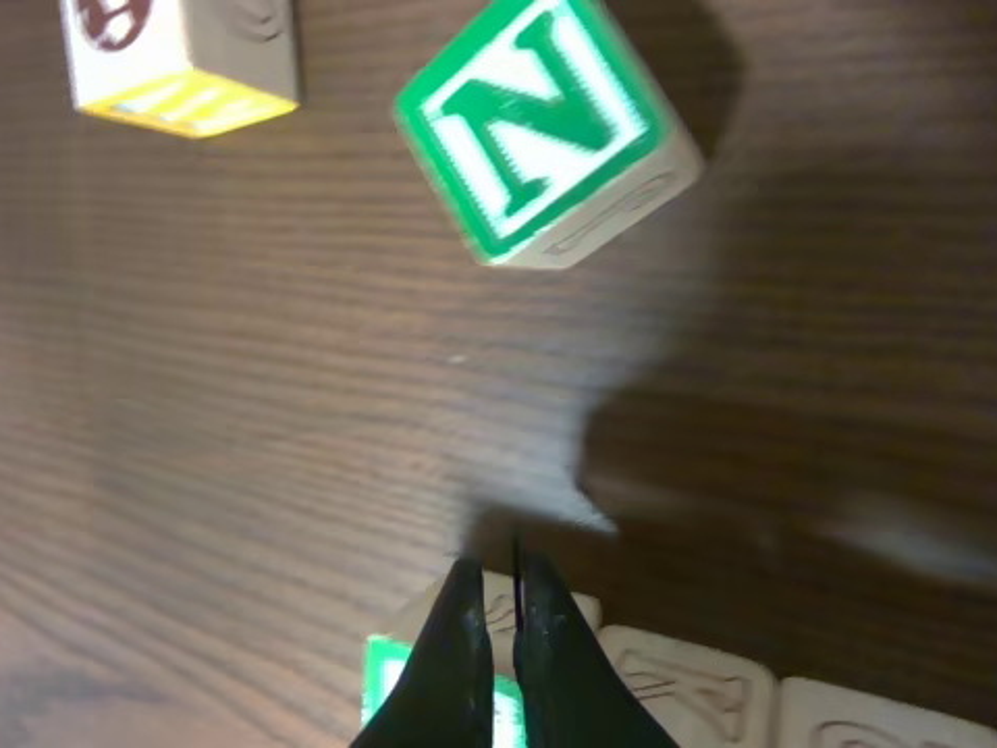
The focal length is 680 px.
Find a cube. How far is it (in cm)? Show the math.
Location: (541, 125)
Endpoints: (440, 194), (640, 60)
Size in pixels = sqrt((640 - 440)^2 + (194 - 60)^2) = 241 px
Physical size ≈ 3.0 cm
Distance from the camera = focal length * physical size / size in pixels = 680 * 3.0 / 241 = 8.5 cm
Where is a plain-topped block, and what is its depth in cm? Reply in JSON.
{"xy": [703, 686], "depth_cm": 10.5}
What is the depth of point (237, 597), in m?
0.163
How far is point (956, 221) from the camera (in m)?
0.093
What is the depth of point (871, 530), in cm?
10.1
